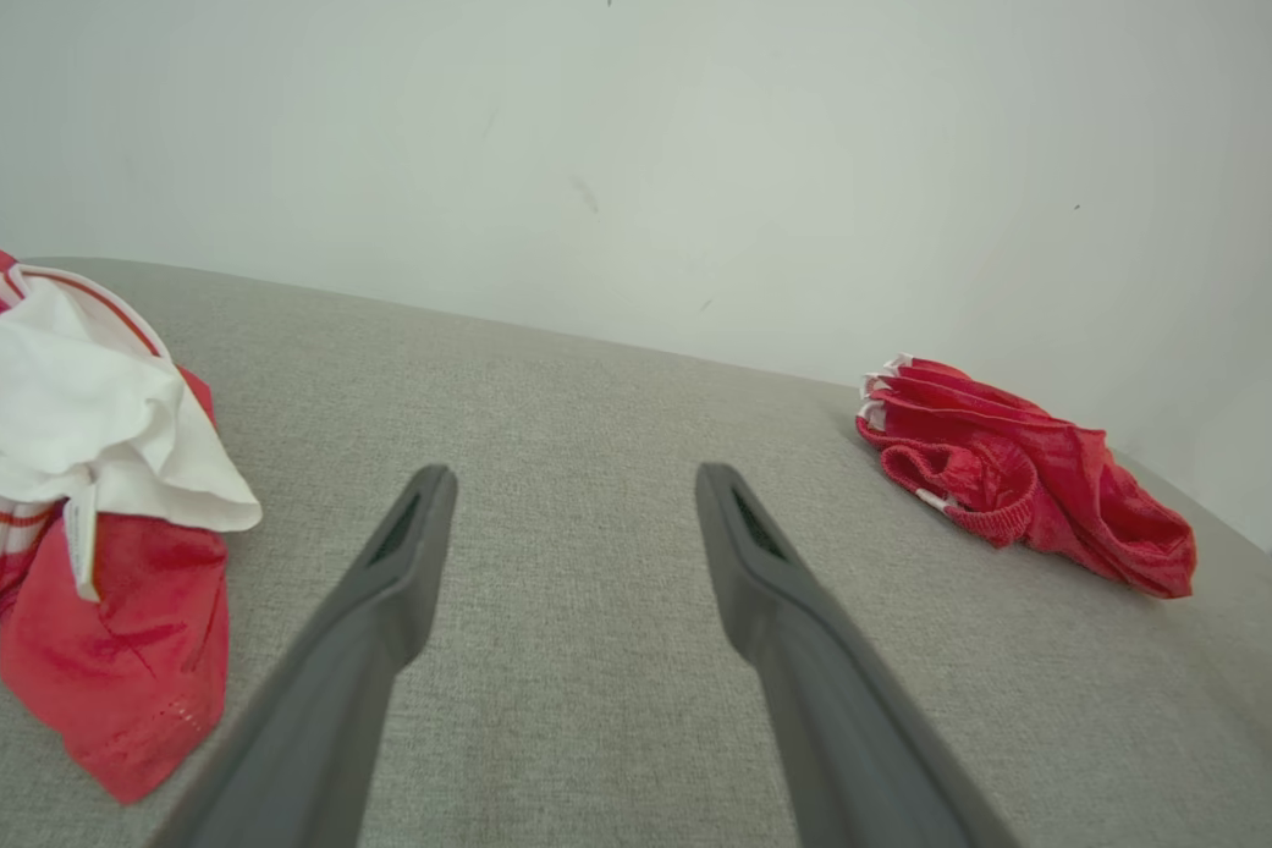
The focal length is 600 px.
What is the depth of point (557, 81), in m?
0.545
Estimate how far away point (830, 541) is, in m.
0.294
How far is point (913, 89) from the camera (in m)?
0.581
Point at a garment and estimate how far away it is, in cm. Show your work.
Pixel: (1008, 467)
Edges: (1002, 546), (1056, 419)
Span in pixels = √((1056 − 1002)² + (546 − 419)²) = 138 px
Actual span ≈ 7.6 cm
Depth = focal length × actual span ÷ span in pixels = 600 × 7.6 ÷ 138 = 33.0 cm
